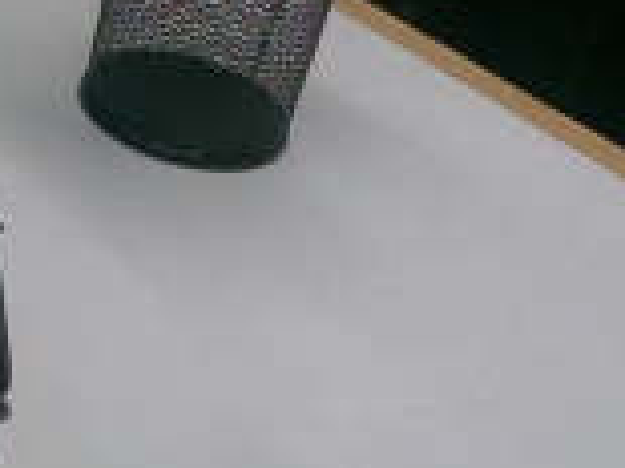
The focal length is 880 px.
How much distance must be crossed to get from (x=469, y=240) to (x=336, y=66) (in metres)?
0.142

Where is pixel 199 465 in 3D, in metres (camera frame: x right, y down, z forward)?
(-0.026, 0.054, 0.209)

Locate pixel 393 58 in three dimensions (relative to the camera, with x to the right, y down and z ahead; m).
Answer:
(0.044, -0.096, 0.474)

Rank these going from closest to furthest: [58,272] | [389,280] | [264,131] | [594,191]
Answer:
[58,272], [389,280], [264,131], [594,191]

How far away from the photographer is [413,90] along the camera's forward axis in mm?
444

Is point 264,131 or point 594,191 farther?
point 594,191

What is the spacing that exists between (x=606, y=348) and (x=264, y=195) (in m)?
0.130

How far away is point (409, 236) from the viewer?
324 mm

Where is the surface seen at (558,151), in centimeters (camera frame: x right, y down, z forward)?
(12.4, -4.2, 43.9)

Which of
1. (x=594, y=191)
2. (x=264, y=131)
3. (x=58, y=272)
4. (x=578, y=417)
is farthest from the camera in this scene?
(x=594, y=191)

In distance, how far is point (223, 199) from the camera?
305mm

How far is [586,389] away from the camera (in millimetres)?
281

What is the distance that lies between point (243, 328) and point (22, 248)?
6.7cm

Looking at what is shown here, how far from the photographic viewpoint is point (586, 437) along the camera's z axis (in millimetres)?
261

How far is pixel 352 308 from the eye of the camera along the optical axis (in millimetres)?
277

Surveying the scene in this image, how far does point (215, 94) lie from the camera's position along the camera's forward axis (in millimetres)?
301

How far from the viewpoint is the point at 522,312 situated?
30.6 centimetres

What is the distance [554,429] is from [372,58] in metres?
0.258

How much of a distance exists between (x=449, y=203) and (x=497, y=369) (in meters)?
0.097

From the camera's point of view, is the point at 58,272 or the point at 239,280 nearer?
the point at 58,272

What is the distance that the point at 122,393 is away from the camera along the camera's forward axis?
0.220 metres

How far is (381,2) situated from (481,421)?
5.100 ft
